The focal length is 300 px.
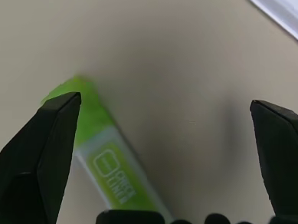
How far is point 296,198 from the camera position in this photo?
0.088 m

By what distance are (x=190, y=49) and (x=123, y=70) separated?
0.128ft

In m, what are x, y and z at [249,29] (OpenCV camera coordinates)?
(0.054, -0.044, 0.161)

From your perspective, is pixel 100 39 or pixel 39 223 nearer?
pixel 39 223

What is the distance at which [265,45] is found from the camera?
159mm

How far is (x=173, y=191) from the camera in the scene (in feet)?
0.532

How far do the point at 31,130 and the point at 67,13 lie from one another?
10.7 centimetres

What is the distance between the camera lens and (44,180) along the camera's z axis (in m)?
0.083

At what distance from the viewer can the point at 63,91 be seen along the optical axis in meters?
0.168

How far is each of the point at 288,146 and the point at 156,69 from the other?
0.090 meters

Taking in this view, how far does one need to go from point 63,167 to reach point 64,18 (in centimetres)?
10.7

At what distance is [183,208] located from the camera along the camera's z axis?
16.1 centimetres

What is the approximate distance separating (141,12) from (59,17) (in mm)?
50

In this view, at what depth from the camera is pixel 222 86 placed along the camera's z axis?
16.2 cm

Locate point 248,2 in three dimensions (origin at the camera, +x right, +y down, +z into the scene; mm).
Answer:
(54, -59, 161)

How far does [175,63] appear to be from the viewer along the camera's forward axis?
0.545 feet

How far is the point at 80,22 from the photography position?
0.175 m

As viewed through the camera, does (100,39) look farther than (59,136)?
Yes

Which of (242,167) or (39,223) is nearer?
(39,223)

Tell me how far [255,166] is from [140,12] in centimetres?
10.4

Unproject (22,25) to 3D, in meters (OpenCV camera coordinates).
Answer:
(-0.076, -0.052, 0.180)
